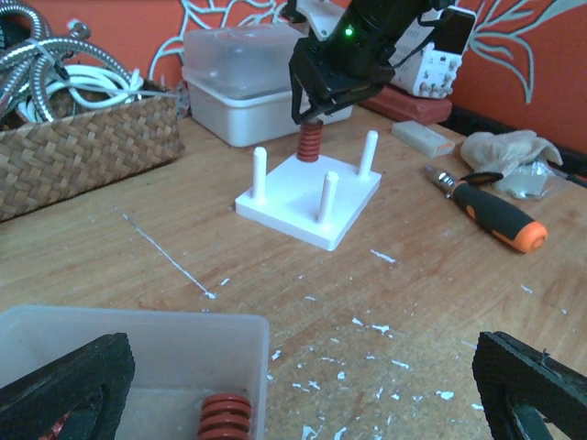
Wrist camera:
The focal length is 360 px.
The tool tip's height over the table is 16 cm.
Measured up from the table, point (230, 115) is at 5 cm.
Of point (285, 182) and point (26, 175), point (285, 182) is lower.
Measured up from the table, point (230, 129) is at 3 cm.
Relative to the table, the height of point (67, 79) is 10 cm.
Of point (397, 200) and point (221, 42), point (397, 200) is lower.
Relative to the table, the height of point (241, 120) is 5 cm.
